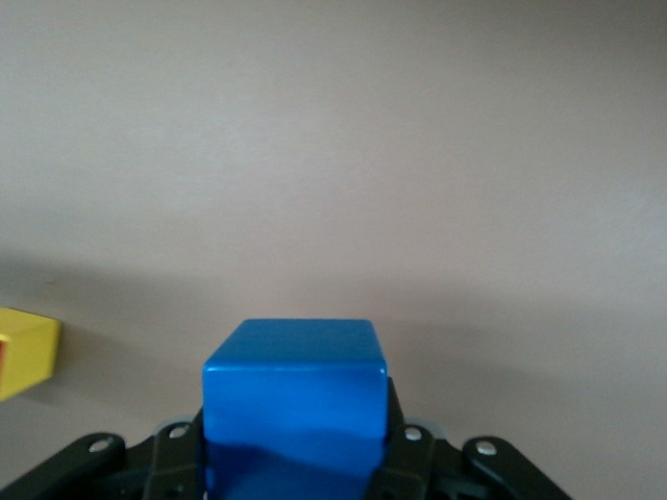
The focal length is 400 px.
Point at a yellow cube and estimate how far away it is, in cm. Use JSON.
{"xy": [26, 352], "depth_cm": 29.6}
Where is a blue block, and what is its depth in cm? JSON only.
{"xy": [295, 401], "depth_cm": 10.7}
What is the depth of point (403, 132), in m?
0.296
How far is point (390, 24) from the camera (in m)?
0.291
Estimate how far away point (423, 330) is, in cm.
30.7
